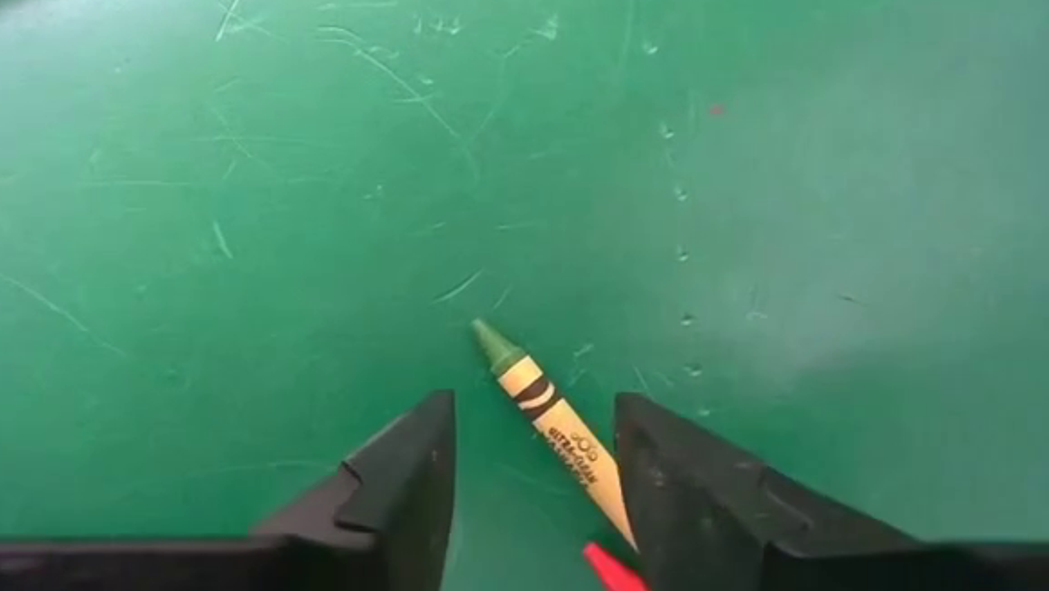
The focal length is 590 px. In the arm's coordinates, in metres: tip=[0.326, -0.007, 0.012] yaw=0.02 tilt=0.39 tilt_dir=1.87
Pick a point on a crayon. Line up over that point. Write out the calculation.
Crayon: at (524, 382)
Spot straight below the gripper: (539, 408)
Gap right in the picture ≈ -0.003 m
Gap up in the picture ≈ 0.006 m
Picture right, in the arm's axes = (cos(yaw), sin(yaw)) = (cos(0.02), sin(0.02)) = (1.000, 0.020)
Picture up, in the arm's axes = (-sin(yaw), cos(yaw)) = (-0.020, 1.000)
Move = gap right · picture right + gap up · picture up = -0.003 · (1.000, 0.020) + 0.006 · (-0.020, 1.000) = (-0.003, 0.006) m
New position = tip + move = (0.326, -0.007) + (-0.003, 0.006) = (0.323, -0.001) m
Length of the move = √((-0.003)² + 0.006²) = 0.007 m
Lined up already (within 0.02 m)? 0.007 < 0.02, so yes
